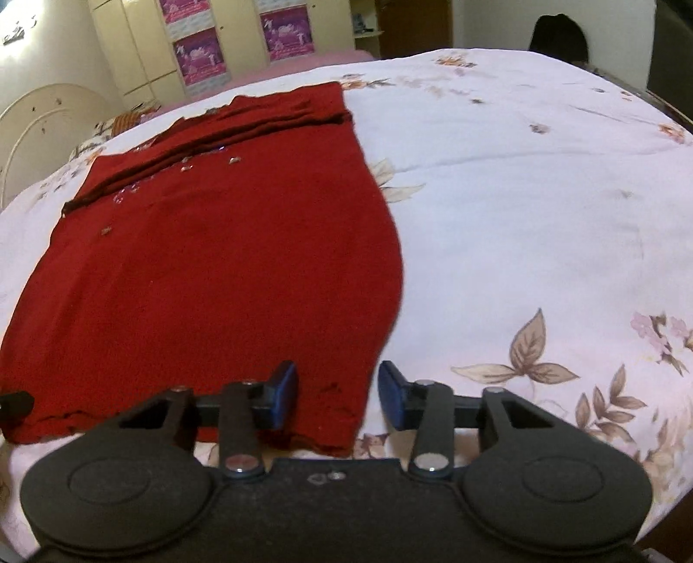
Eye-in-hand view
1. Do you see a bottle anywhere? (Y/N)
N
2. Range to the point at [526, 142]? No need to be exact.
Along the camera's viewing axis, the point at [526, 142] is 279 millimeters out.
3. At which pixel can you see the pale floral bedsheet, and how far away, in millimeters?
[542, 208], 208 millimeters
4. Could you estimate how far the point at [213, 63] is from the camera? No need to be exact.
The point at [213, 63] lies at roughly 2023 millimeters from the camera.
